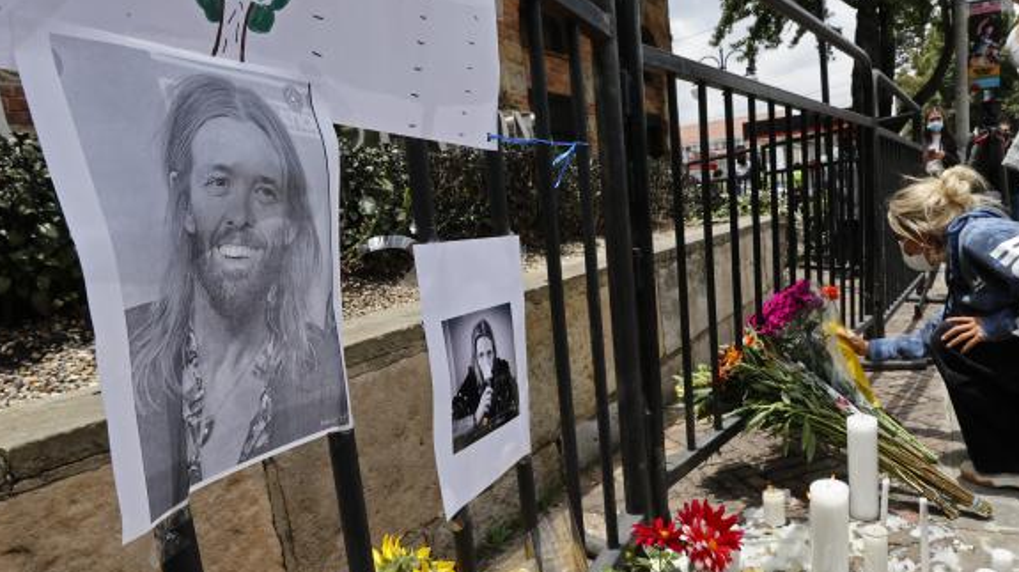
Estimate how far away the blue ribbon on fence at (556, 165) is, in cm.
128.5
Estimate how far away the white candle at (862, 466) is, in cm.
245.5
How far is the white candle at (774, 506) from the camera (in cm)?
248.0
